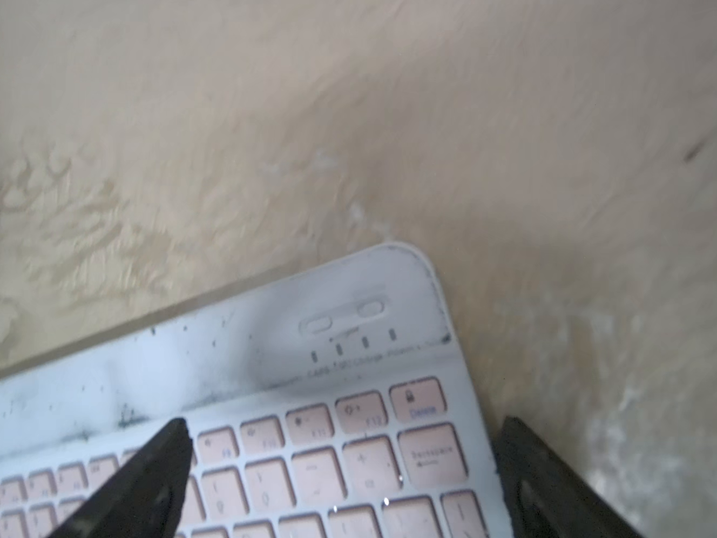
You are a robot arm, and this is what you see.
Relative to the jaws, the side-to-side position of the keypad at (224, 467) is 40 mm to the left.
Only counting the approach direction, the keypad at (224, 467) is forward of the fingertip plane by 13 mm.
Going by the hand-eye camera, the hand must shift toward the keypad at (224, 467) down.
